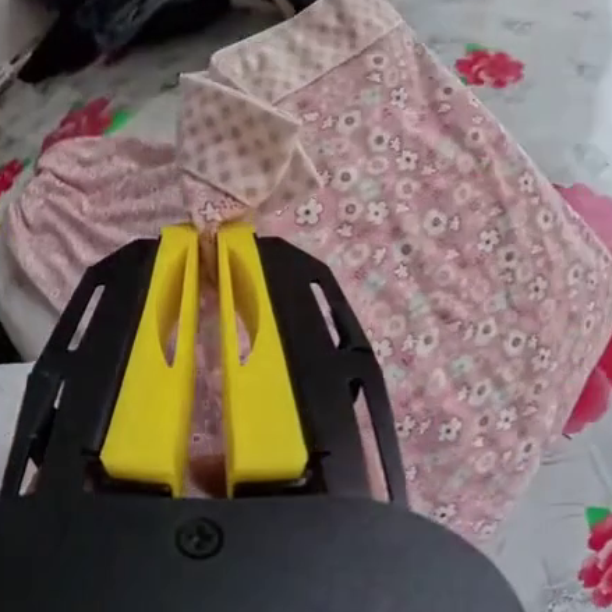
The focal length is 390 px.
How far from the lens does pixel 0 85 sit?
887mm

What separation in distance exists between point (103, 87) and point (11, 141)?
31.4 centimetres

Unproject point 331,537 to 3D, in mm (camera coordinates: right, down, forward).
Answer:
(5, 33, 53)

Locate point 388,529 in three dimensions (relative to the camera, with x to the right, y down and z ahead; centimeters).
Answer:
(1.4, 3.3, 5.5)

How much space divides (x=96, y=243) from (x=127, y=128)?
0.860 feet

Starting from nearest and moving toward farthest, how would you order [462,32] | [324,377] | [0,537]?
[0,537] → [324,377] → [462,32]

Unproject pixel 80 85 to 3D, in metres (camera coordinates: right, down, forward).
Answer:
(-0.517, -0.523, 0.718)

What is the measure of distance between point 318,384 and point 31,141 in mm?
943

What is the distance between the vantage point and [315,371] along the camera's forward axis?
80 mm

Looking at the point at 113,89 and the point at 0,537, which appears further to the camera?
the point at 113,89

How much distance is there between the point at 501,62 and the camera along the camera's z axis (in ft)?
1.390

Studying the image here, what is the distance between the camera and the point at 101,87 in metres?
0.675

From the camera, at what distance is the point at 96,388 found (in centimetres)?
6.7

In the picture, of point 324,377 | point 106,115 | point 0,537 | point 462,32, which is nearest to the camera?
point 0,537

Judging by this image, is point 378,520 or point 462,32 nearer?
point 378,520

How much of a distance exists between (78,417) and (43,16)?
1664mm

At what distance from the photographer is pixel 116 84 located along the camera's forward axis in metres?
0.662

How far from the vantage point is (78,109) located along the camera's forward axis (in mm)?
666

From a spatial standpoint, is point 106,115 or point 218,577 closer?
point 218,577

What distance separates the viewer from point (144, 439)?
0.063 meters

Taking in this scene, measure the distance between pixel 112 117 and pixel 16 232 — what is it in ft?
0.945

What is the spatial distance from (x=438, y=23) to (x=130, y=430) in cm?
64.3

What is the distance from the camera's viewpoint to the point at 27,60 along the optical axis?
815 millimetres
